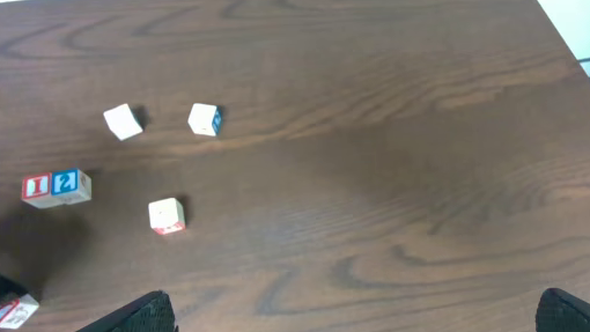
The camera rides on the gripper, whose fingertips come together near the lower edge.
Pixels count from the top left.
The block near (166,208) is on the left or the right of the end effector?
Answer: left
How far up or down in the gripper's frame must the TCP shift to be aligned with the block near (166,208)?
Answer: down 5.5 inches
